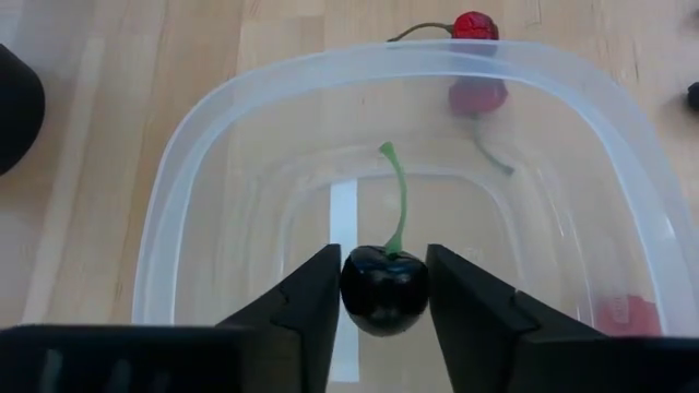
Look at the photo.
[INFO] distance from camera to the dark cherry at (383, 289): 89mm
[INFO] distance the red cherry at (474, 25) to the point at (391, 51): 67mm
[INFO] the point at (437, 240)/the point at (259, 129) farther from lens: the point at (259, 129)
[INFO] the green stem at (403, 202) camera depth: 149mm
